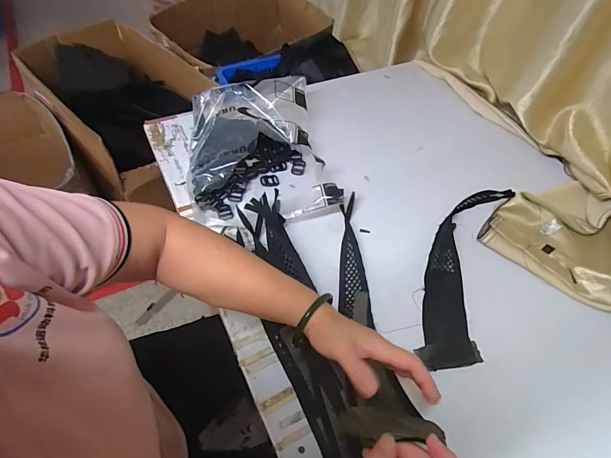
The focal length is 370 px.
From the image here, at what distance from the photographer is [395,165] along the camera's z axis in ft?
2.586

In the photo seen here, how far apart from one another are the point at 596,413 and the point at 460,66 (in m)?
0.878

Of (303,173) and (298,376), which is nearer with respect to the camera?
(298,376)

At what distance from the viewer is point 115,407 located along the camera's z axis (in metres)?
0.307

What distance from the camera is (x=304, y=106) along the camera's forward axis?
30.16 inches

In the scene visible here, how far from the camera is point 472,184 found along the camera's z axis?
75.6 cm

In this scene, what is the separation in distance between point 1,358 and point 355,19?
1.410m

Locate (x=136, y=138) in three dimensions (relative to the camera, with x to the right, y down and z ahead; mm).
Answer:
(-595, -317, 1295)

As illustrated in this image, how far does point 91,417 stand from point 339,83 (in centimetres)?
86.2

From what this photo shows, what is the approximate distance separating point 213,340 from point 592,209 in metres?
0.772

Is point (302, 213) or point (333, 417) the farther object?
point (302, 213)

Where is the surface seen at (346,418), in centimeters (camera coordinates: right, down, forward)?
(3.9, 17.9, 34.8)

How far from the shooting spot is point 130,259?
0.370m

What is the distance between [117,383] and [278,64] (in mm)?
1154

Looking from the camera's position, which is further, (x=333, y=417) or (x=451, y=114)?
(x=451, y=114)

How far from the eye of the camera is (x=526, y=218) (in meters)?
0.703

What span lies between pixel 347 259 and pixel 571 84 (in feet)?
2.156

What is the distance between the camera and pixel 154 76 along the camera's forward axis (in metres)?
1.283

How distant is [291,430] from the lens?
47.5 cm

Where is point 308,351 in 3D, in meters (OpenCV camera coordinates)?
(0.004, 0.170, 0.511)

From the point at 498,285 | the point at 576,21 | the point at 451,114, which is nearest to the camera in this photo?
the point at 498,285

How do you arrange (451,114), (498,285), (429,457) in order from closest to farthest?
(429,457) < (498,285) < (451,114)

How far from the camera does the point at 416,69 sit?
0.990m
